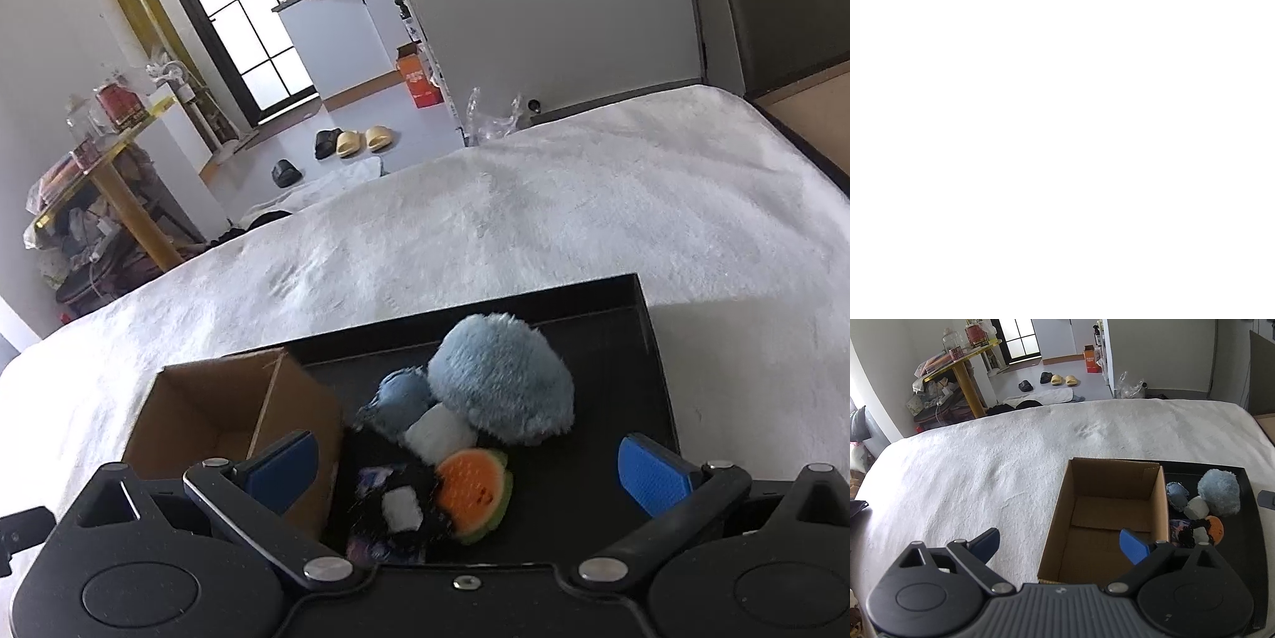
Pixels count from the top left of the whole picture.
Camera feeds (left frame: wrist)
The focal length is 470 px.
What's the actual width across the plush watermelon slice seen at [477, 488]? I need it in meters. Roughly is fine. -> 0.04 m wide.
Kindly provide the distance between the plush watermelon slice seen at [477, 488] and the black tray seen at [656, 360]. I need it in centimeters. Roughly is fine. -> The distance is about 13 cm.
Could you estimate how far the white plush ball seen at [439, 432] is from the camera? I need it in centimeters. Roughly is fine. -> The white plush ball seen at [439, 432] sits about 28 cm away.
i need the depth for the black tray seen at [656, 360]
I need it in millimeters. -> Close to 267 mm.
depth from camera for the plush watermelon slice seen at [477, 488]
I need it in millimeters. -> Close to 242 mm.
